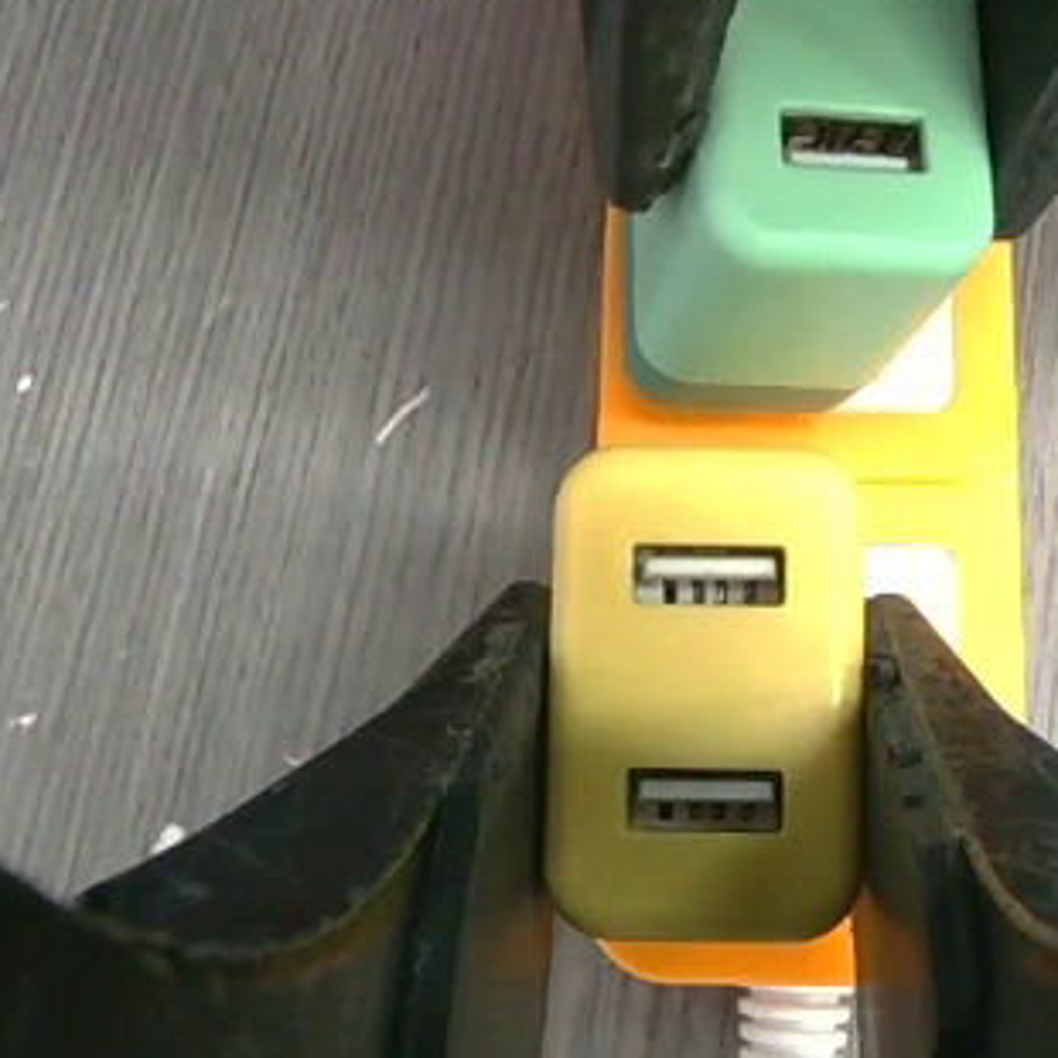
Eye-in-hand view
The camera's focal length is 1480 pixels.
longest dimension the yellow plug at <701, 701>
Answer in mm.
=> around 39 mm
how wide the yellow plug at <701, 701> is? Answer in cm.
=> around 2.4 cm
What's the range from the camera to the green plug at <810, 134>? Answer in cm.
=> around 12.4 cm
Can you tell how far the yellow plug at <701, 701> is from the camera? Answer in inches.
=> around 4.6 in
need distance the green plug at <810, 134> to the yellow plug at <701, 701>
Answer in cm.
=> around 4.8 cm
